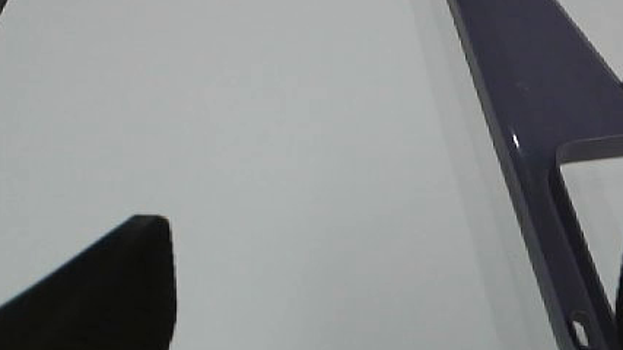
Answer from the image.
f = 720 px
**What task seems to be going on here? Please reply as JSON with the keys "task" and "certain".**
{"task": "unclear; the gripper does not appear to be holding anything and a dark, glossy part lies on a pale surface", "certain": false}

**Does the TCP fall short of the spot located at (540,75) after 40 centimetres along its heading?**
no

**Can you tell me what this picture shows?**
It is a close view of a mostly bare whitish surface, with a dark purplish-grey object with openings along the right side and a black, pointed shape, probably a gripper finger, in the lower left corner.

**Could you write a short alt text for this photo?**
A dark, glossy part with a cut-out opening lies on a plain pale surface, with a black shape at the lower left.

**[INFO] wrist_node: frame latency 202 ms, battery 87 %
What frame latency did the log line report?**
The log line reported a frame latency of 202 ms.

